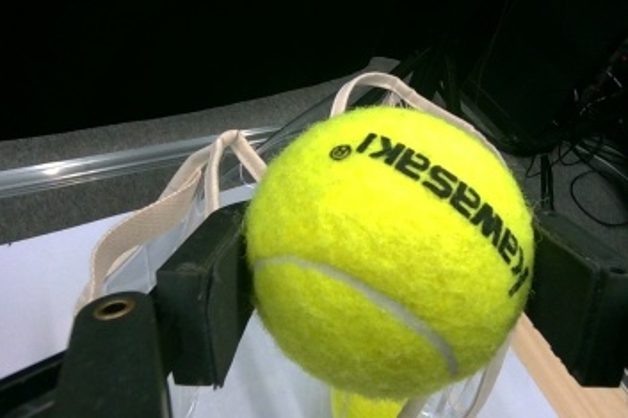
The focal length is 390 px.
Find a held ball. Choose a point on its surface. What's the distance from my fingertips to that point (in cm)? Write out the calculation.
Where the fingertips would meet: at (380, 233), depth ≈ 11.2 cm
Held ball: at (388, 249), depth ≈ 6.9 cm
Forward = object depth - fingertip depth = 6.9 - 11.2 = -4.3 cm
Right of the fingertips ≈ -0.2 cm
Down from the fingertips ≈ 0.0 cm
Straight-line distance = √(forward² + right² + down²) = √((-4.3)² + (-0.2)² + 0.0²) = 4.3 cm
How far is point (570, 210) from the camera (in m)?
1.436
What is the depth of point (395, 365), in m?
0.075
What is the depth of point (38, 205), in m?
1.052
